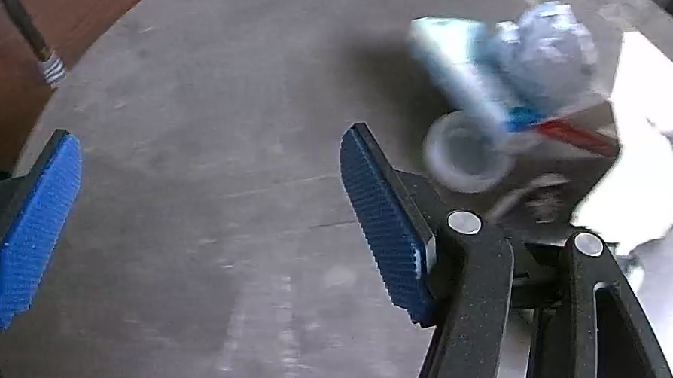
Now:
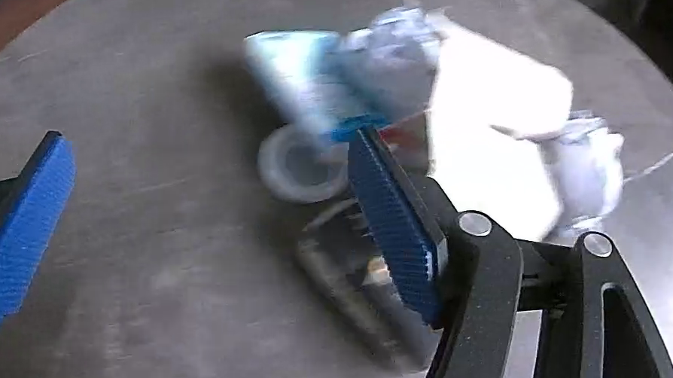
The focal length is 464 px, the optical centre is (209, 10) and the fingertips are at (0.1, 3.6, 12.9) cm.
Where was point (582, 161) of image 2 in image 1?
out of view
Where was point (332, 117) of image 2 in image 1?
[500, 107]
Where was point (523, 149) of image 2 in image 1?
[661, 143]
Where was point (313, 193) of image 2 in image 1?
[477, 183]
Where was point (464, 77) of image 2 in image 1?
[636, 70]
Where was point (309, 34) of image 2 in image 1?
[461, 22]
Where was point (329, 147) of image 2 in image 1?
[504, 137]
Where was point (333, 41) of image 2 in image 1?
[482, 30]
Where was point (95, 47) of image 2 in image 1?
[228, 24]
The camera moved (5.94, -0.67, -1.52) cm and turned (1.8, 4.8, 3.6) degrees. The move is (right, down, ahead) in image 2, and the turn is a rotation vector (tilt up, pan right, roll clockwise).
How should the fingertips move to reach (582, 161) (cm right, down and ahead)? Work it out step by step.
In image 1: out of view, so can't triangulate
Estimated depth ≈ 12.9 cm
Right of the camera ≈ 14.5 cm
Down from the camera ≈ 5.9 cm
Offset = (right, down, depth) - fingertips = (14.5, 5.9, 12.9) - (0.1, 3.6, 12.9) = (14.4, 2.3, 0.0) cm
Between the fingers? no
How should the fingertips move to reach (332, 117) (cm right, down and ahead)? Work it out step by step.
In image 1: (500, 107)
Lens distortion: too large to triangulate
Estimated depth ≈ 18.5 cm
Right of the camera ≈ 5.1 cm
Down from the camera ≈ 4.5 cm
Offset = (right, down, depth) - fingertips = (5.1, 4.5, 18.5) - (0.1, 3.6, 12.9) = (5.0, 0.9, 5.6) cm
Between the fingers? no
